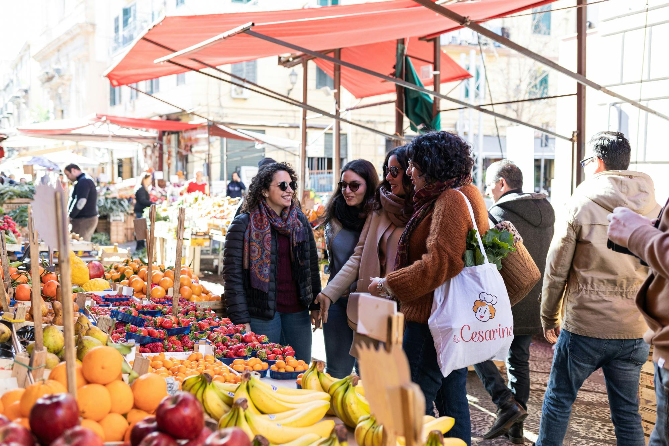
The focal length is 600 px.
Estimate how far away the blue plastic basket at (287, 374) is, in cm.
258.0
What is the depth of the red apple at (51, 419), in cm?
121.1
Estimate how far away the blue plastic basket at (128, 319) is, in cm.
326.8
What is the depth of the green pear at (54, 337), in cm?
211.7
